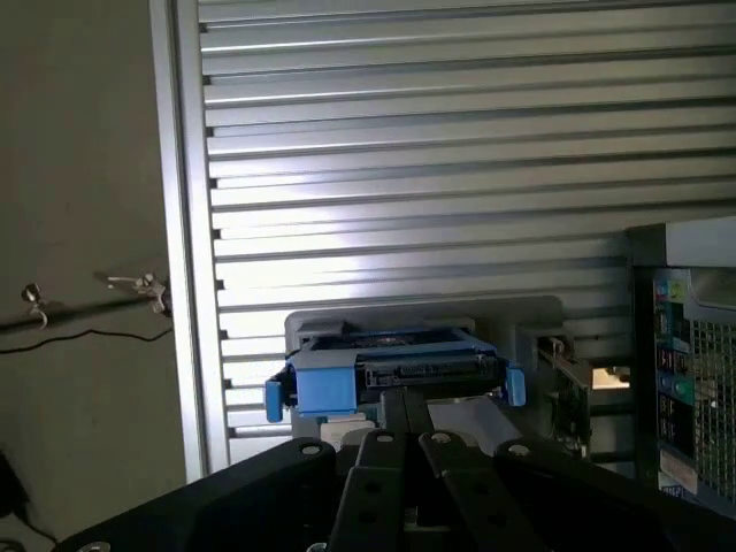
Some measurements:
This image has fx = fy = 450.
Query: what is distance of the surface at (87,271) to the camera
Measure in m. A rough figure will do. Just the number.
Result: 1.26
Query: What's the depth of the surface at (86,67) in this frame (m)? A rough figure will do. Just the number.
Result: 1.23
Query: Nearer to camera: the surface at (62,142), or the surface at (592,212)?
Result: surface at (592,212)
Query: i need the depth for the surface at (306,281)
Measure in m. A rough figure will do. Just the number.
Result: 0.36
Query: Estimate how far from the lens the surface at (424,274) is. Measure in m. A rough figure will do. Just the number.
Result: 0.36
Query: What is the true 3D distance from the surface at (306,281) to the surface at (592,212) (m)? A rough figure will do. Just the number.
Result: 0.23
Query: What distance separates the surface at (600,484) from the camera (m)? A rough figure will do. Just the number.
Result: 0.09
